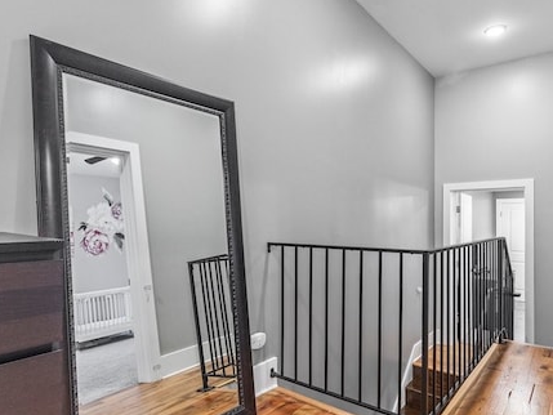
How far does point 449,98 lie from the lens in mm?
4507

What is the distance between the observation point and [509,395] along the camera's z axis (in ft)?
7.08

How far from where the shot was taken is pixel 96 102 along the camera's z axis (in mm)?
1503

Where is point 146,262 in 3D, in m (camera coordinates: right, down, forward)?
(-0.51, 0.22, 1.62)

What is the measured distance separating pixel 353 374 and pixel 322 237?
1.09 meters

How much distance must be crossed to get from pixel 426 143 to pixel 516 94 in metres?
1.01

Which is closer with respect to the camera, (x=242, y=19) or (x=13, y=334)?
(x=13, y=334)

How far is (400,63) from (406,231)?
1.64 metres

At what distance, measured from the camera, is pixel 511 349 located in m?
2.97

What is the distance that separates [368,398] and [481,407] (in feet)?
3.75

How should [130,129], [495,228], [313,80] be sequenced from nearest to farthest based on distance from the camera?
[130,129] → [313,80] → [495,228]

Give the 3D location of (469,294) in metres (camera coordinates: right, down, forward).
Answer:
(1.29, 0.58, 2.55)

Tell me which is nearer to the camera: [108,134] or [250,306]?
[108,134]

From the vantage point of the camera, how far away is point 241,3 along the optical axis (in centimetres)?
216

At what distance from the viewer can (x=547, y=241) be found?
382 cm

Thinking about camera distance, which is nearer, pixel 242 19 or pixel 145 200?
pixel 145 200

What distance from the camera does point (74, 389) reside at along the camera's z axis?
130 cm

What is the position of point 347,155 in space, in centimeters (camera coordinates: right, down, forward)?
(54, -39, 298)

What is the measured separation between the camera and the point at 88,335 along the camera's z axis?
1384 millimetres

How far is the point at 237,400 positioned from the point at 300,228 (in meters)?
1.06

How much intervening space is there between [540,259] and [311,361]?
292 cm

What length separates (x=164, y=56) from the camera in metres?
1.78

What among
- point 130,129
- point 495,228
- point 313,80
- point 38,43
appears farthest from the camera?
point 495,228
